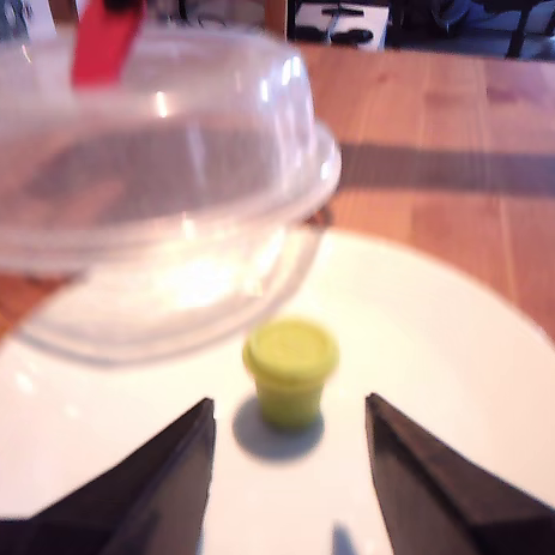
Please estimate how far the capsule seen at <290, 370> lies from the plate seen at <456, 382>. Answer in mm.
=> Roughly 70mm.
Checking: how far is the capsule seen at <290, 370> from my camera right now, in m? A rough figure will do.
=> About 0.16m.
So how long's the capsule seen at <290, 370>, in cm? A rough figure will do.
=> It measures roughly 4cm.
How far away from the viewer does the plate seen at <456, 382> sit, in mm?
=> It's 198mm away.
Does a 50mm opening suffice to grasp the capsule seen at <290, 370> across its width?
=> Yes
